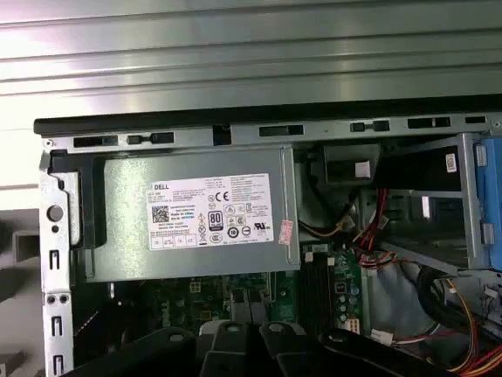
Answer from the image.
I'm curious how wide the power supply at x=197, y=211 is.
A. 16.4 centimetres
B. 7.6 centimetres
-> B
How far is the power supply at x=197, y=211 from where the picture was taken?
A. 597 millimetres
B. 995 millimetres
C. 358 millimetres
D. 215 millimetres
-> D
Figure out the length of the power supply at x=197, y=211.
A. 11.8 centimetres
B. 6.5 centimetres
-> A
